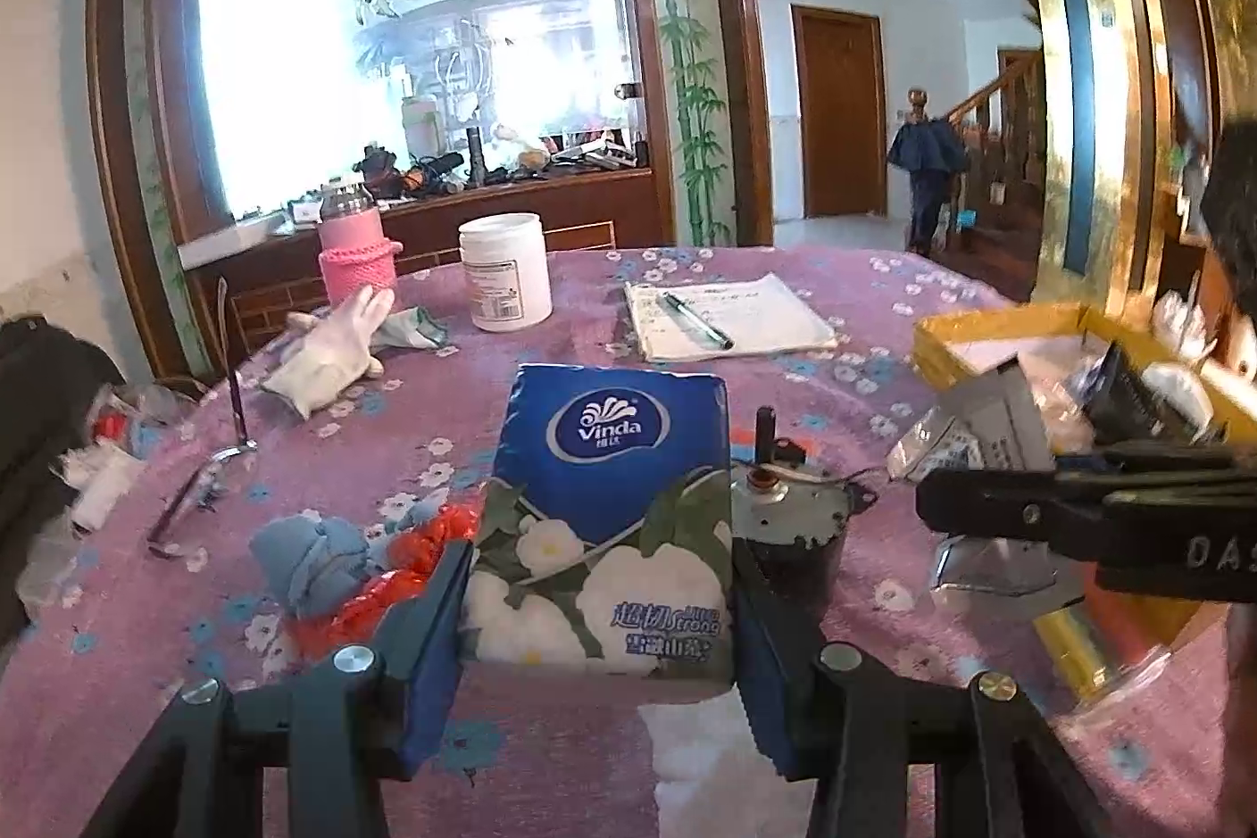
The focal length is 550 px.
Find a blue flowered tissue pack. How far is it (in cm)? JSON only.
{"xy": [605, 528], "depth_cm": 10.4}
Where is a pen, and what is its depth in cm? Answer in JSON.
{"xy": [675, 302], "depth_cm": 54.3}
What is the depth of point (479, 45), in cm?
113.3
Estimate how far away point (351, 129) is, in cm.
124.2
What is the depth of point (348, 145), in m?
1.257
